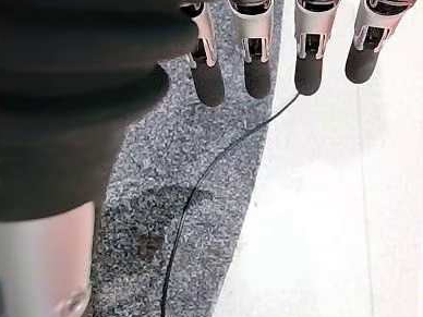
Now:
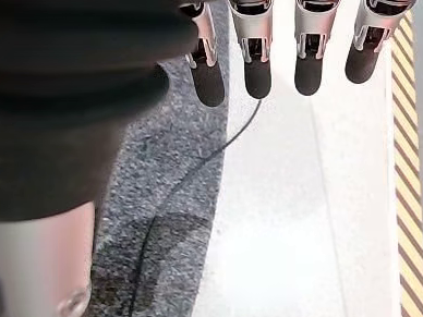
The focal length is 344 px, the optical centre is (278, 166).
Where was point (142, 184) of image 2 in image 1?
[187, 149]
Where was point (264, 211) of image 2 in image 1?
[301, 190]
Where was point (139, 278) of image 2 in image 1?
[178, 239]
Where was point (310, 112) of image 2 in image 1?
[356, 96]
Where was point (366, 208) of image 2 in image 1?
[402, 199]
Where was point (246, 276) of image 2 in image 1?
[279, 251]
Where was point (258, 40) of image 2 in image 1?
on the gripper
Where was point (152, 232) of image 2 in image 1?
[193, 197]
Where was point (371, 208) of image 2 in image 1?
[406, 199]
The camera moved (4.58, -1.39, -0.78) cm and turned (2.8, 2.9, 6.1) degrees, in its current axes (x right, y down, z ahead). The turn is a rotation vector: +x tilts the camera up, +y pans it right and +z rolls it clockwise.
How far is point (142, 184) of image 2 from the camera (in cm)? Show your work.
Same point in image 1: (187, 149)
Lens distortion: small
With the camera's turn undone = (187, 149) rotated by (-2.8, -2.9, -6.1) degrees = (168, 177)
Parallax in x = 168 − 142 = 26 px
Pixels from centre = 168 − 278 = -110 px
Depth = (focal length × move right − pixels from centre × move ahead) / parallax = (344 × 4.58 − (-110) × (-0.78)) / 26 = (1575.52 − 85.8) / 26 = 1489.72 / 26 = 57.3 cm
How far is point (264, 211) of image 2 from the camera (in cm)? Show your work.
Same point in image 1: (301, 190)
Lens distortion: small
With the camera's turn undone = (301, 190) rotated by (-2.8, -2.9, -6.1) degrees = (287, 205)
Parallax in x = 287 − 264 = 23 px
Pixels from centre = 287 − 278 = 9 px
Depth = (focal length × move right − pixels from centre × move ahead) / parallax = (344 × 4.58 − 9 × (-0.78)) / 23 = (1575.52 − (-7.02)) / 23 = 1582.54 / 23 = 68.8 cm
